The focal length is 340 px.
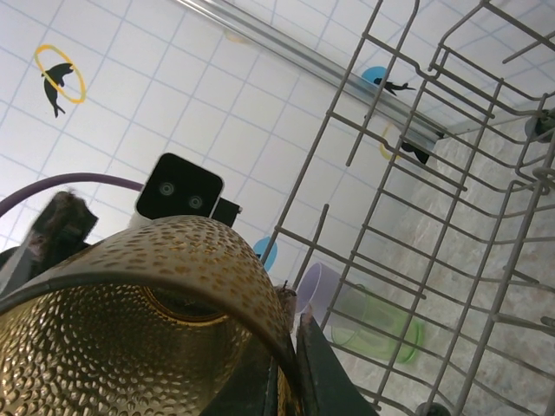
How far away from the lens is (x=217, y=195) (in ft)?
0.690

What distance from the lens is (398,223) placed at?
24.57 inches

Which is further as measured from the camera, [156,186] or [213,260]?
[156,186]

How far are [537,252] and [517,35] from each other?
243 mm

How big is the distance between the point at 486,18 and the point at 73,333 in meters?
0.474

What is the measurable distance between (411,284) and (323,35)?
0.421m

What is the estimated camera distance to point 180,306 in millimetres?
134

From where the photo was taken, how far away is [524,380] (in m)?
0.284

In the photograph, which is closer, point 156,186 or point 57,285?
point 57,285

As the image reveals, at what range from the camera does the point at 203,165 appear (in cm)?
64.0

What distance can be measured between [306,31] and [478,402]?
0.565 m

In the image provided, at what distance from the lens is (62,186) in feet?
1.993

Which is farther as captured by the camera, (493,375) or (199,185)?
(493,375)

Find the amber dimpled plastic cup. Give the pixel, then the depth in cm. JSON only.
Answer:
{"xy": [130, 347], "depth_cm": 12.1}

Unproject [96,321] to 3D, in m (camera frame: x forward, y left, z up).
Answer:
(0.115, 0.063, -0.039)

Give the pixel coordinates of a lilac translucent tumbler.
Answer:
(316,284)

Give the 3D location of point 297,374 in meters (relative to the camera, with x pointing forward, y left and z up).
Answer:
(0.073, -0.003, -0.036)

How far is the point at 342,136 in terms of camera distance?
0.668m

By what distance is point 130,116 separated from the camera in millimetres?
619
